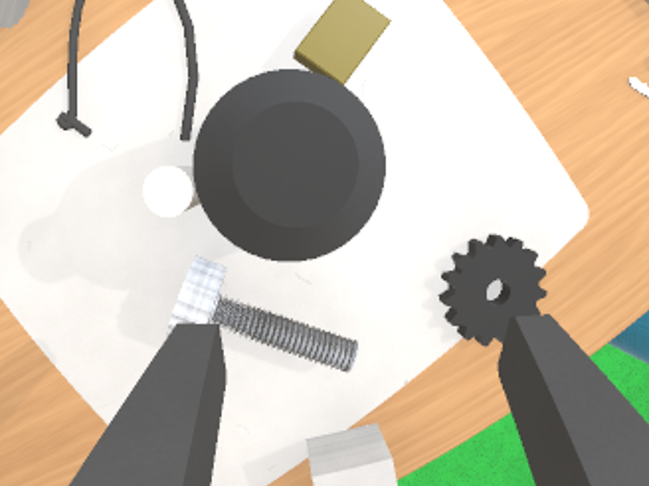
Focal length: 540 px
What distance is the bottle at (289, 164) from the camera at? 12.4 centimetres from the camera.
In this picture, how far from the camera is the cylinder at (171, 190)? Somewhere near 18.9 centimetres.
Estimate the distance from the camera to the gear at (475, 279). It's roughly 25.1 centimetres from the lens.
